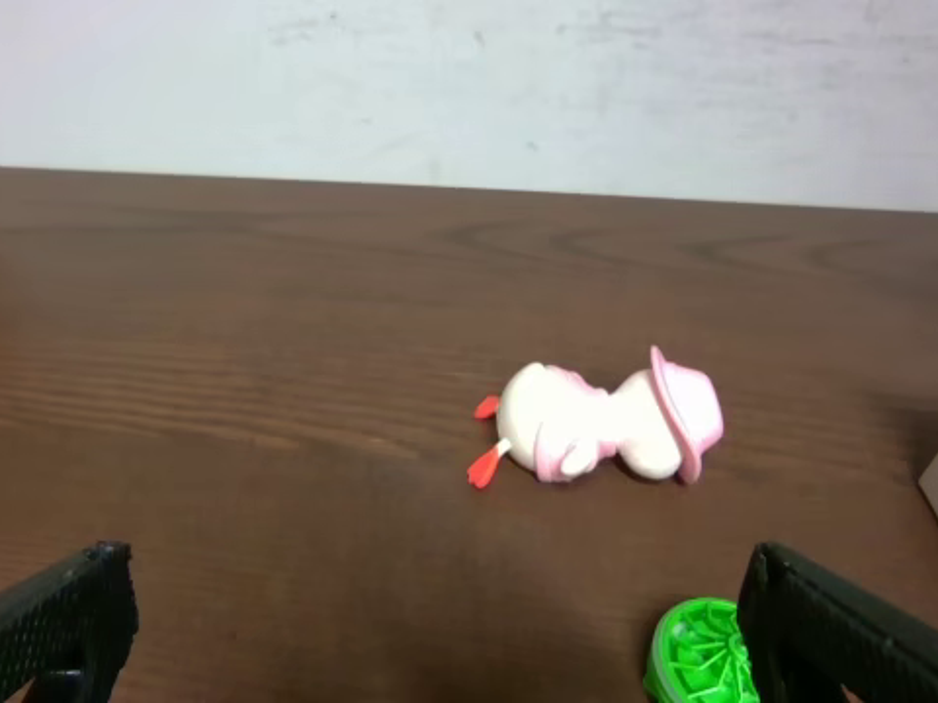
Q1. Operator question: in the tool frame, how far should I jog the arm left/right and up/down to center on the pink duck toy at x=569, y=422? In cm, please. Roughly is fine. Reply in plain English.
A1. To center the pink duck toy at x=569, y=422 on the tool axis, the gripper moves 7 centimetres to the right and 9 centimetres down.

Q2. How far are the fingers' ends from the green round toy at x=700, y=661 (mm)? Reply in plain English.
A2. Distance from the claw tips to the green round toy at x=700, y=661 is estimated at 173 millimetres.

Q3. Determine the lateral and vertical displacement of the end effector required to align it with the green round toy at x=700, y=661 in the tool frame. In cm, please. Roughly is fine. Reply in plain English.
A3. Aligning the claw with the green round toy at x=700, y=661 in the gripper frame takes 10 centimetres to the right and 12 centimetres down.

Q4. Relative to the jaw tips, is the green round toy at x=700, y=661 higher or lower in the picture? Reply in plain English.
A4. The green round toy at x=700, y=661 is lower in the picture.

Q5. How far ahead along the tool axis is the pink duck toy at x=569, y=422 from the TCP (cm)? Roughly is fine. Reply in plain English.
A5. Projected onto the approach axis, the distance from the fingertips to the pink duck toy at x=569, y=422 comes to 18 centimetres.

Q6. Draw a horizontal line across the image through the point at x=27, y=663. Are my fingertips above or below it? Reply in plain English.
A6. The fingertips appear above the point at x=27, y=663 in the image.

